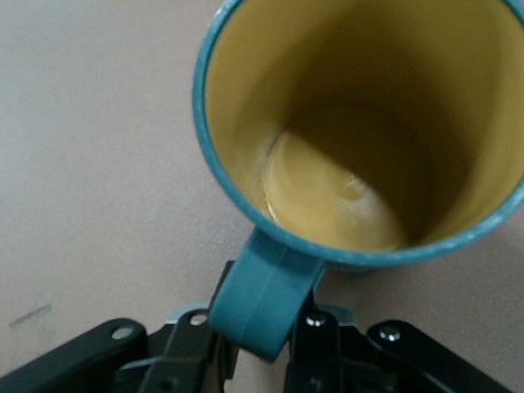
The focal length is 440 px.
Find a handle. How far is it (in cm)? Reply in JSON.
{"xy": [258, 303], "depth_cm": 9.8}
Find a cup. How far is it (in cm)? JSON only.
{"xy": [376, 90], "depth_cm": 15.7}
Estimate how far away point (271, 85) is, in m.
0.140
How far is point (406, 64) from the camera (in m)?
0.137
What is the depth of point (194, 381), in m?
0.087
